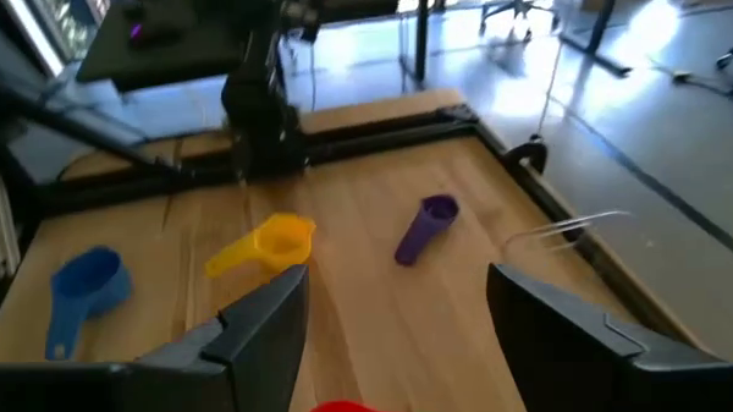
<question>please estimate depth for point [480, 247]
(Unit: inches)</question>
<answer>20.9 inches</answer>
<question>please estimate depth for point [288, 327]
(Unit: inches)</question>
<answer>3.2 inches</answer>
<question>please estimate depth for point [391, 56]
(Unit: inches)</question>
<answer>106.5 inches</answer>
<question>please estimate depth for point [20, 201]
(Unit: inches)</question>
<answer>22.5 inches</answer>
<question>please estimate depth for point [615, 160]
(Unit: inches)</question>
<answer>85.1 inches</answer>
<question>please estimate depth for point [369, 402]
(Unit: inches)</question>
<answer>15.2 inches</answer>
